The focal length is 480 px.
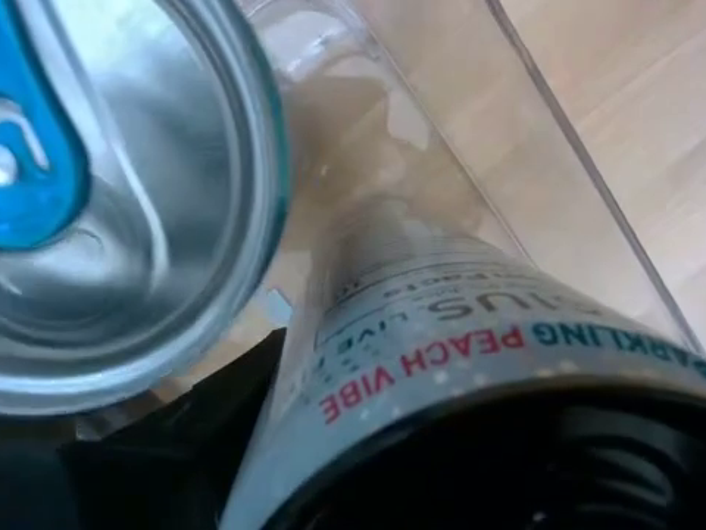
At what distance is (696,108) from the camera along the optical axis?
0.626 ft

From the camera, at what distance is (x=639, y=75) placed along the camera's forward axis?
18.6cm

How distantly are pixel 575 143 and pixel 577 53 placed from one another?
34mm

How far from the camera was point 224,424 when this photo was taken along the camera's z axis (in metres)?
0.067

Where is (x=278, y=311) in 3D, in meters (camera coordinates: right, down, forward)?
(-0.032, 0.020, 0.208)

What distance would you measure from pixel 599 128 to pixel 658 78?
0.097ft

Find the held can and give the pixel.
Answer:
(480, 346)

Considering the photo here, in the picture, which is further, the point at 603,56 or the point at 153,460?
the point at 603,56

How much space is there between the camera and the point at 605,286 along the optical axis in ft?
0.688

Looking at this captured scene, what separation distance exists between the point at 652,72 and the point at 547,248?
80mm

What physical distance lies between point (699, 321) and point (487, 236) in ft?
0.374

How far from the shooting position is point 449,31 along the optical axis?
179 mm

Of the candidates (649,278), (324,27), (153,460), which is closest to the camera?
(153,460)

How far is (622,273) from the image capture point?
20.9 cm

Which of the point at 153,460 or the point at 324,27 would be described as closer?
the point at 153,460

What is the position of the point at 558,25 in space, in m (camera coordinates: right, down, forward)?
(0.079, -0.092, 0.180)

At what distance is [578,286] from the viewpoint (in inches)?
8.22

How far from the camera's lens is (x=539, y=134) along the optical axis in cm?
19.1
